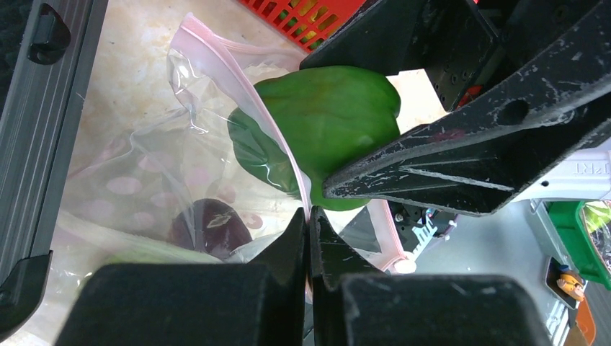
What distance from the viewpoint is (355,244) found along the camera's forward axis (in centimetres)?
47.0

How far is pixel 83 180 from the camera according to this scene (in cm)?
32.1

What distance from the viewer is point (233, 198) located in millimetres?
386

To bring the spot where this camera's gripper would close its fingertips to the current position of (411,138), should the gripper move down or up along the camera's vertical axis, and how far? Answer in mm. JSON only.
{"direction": "up", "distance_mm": 32}

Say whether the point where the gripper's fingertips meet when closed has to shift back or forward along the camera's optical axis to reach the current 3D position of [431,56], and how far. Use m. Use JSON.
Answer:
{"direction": "forward", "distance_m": 0.032}

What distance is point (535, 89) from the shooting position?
92 millimetres

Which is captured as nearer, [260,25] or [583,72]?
[583,72]

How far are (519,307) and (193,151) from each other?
0.384 m

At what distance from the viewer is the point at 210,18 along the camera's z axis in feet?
1.315

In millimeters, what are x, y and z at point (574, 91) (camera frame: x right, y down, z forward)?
(72, -22, 84)

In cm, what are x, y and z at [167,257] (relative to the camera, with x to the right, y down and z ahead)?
(-15.4, 9.1, 33.4)

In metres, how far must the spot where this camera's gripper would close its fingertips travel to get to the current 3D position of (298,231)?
0.041

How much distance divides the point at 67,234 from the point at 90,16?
0.224 meters

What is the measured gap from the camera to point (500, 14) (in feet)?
0.462

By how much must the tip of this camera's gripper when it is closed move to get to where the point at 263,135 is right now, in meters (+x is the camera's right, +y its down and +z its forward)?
(-0.024, -0.039, 0.010)

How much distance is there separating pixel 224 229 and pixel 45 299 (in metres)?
0.177

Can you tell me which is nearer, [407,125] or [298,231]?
[298,231]

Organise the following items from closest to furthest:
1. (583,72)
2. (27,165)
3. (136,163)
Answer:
(583,72) → (27,165) → (136,163)

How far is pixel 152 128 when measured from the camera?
35.6 cm

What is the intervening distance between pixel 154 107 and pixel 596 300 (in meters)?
1.116

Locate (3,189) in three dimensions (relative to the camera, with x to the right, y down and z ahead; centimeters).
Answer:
(-15.7, 0.8, 15.8)

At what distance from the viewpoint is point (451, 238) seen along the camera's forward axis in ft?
1.881

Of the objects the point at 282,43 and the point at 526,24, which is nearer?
the point at 526,24

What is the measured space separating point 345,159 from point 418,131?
0.037 meters

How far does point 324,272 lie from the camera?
0.075 metres

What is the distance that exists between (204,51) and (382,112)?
0.289 ft

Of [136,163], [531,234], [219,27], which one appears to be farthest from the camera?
[531,234]
